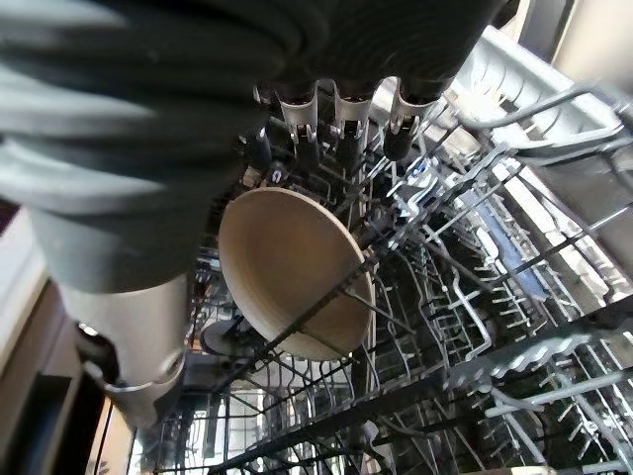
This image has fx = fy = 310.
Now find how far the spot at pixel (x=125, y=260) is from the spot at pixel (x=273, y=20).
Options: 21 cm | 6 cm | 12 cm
6 cm
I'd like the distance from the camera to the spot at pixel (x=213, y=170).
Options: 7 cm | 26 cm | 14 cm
7 cm
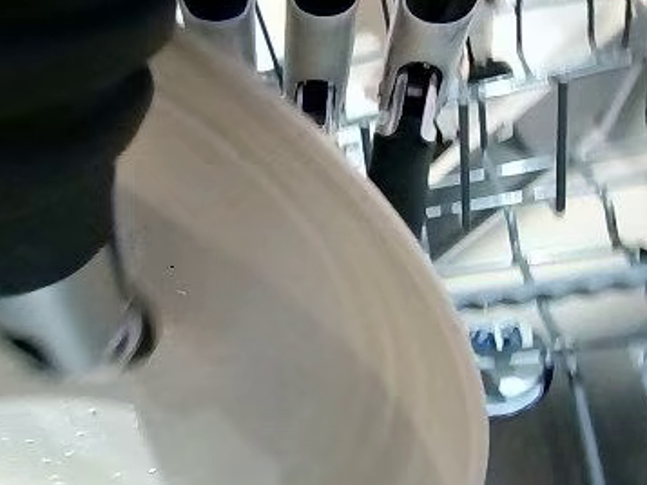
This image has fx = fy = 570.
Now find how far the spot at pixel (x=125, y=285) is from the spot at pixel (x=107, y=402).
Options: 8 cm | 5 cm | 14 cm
8 cm
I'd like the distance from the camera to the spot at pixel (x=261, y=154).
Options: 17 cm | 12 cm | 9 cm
12 cm
